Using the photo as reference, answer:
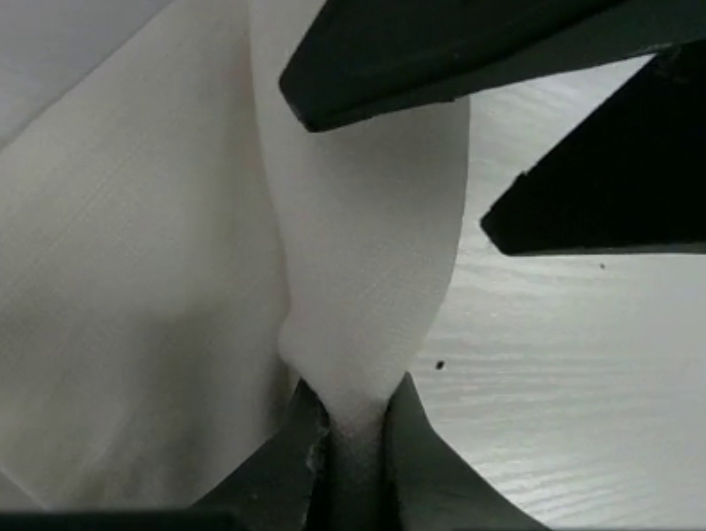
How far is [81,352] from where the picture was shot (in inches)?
4.90

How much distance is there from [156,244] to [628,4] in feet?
0.305

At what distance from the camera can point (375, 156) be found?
0.515ft

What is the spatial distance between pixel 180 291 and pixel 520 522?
83mm

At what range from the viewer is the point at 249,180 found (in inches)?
5.78

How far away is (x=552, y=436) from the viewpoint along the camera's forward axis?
0.659 feet

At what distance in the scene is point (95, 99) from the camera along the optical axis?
12.9cm

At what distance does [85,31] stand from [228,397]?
7.4 cm

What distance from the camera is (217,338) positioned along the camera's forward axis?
0.140 meters

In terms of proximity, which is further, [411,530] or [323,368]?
[323,368]

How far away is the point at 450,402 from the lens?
0.582 feet

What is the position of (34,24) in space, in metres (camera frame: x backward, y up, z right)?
(-0.125, 0.042, -0.055)

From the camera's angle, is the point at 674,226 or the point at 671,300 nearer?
the point at 674,226

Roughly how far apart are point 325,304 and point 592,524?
4.88 inches

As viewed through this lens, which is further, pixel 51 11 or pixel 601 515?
pixel 601 515

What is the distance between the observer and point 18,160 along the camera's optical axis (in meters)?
0.121

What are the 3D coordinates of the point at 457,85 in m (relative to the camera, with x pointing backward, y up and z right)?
(-0.089, 0.022, 0.013)
